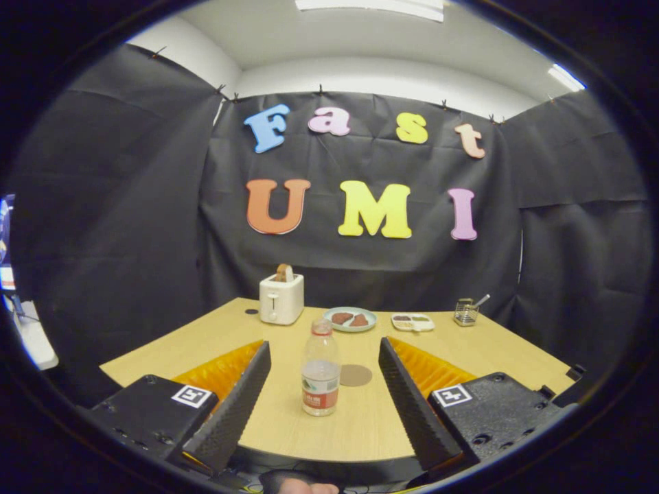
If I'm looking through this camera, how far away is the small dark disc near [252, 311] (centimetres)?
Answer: 77
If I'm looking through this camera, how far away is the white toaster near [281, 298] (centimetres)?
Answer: 69
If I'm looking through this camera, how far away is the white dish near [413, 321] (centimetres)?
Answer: 75
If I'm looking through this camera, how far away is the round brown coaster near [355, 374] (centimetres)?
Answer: 44
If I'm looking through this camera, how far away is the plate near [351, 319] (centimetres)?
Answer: 74
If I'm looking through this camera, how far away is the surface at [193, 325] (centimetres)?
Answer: 56
